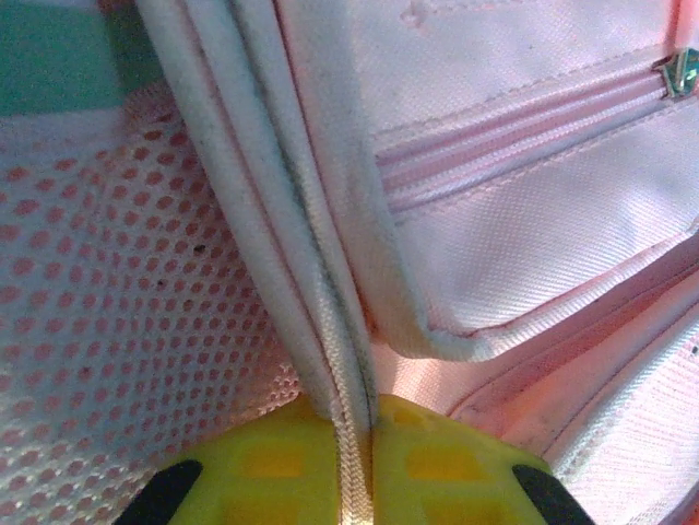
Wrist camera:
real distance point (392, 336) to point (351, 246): 0.9 in
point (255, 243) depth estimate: 2.6 in
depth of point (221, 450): 2.6 in
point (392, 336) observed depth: 3.5 in
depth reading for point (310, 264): 2.7 in
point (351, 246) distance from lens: 3.0 in
